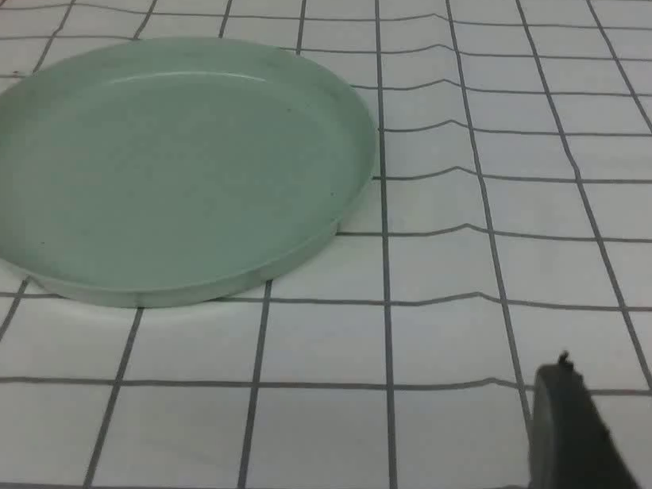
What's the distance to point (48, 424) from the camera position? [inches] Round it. About 10 in.
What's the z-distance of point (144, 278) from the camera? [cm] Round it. About 29 cm.
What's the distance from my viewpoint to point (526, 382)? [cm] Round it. About 26 cm.
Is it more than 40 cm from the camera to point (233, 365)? No.
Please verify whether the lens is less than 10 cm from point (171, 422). No.
